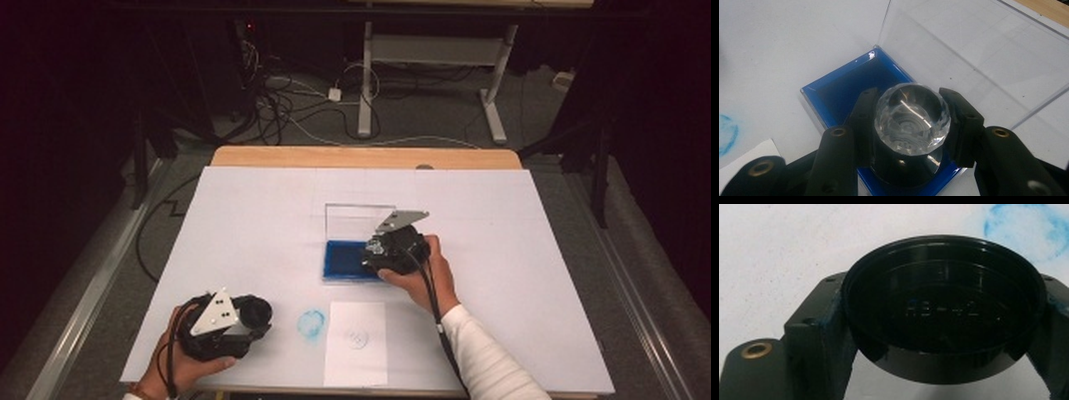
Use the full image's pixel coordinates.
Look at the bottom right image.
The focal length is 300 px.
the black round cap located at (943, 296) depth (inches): 4.1
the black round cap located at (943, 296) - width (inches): 2.3
